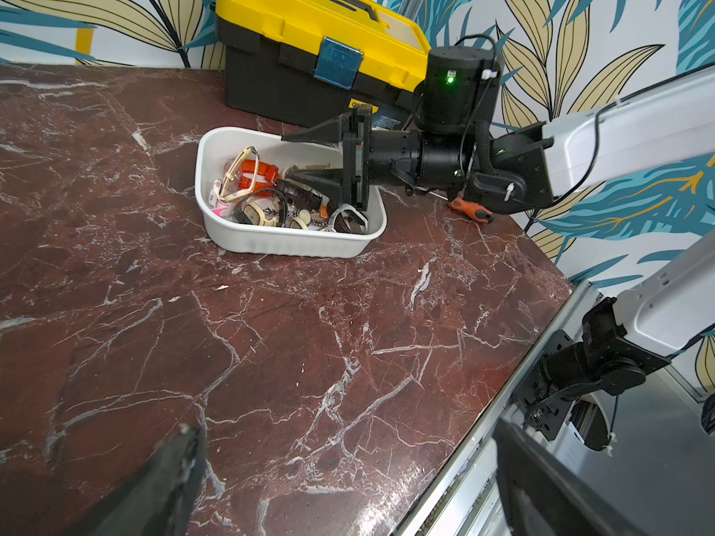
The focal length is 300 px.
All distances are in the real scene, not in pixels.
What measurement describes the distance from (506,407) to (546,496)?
0.409m

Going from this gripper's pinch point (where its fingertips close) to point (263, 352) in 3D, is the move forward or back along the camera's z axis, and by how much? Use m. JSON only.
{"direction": "forward", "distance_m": 0.235}

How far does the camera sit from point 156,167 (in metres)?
0.395

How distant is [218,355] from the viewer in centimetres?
31.1

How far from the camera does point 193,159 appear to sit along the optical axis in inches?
16.85

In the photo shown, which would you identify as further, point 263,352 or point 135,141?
point 135,141

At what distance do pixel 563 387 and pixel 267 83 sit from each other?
63.4 cm

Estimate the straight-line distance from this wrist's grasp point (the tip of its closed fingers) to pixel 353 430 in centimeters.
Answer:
25.9

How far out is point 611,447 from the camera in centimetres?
45.4

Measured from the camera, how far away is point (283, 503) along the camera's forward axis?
0.271 metres

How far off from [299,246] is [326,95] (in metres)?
0.292

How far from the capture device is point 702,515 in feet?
1.489

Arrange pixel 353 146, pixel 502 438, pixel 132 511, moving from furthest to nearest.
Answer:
pixel 353 146
pixel 502 438
pixel 132 511

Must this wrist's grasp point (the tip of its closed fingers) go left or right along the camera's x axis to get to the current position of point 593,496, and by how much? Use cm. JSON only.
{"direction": "right", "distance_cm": 5.4}

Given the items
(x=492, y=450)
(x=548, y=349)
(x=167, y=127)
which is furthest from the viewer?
(x=548, y=349)

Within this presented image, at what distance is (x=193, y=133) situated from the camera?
0.455 m

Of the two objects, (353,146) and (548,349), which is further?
(548,349)

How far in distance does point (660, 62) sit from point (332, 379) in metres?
0.707

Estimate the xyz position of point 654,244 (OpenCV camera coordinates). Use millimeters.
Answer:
(568, -42, 591)

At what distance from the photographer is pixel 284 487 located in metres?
0.277

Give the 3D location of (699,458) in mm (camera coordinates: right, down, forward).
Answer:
(568, 297, 516)

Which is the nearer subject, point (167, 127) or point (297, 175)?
point (297, 175)

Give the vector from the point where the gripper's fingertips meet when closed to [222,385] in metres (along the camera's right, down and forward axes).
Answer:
(-0.134, 0.061, 0.203)

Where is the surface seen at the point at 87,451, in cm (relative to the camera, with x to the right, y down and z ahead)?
(-21.9, 13.9, 23.6)

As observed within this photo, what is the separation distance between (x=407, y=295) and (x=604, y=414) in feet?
1.177

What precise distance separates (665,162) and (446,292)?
29.0 centimetres

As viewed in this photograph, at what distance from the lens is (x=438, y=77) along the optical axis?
278 millimetres
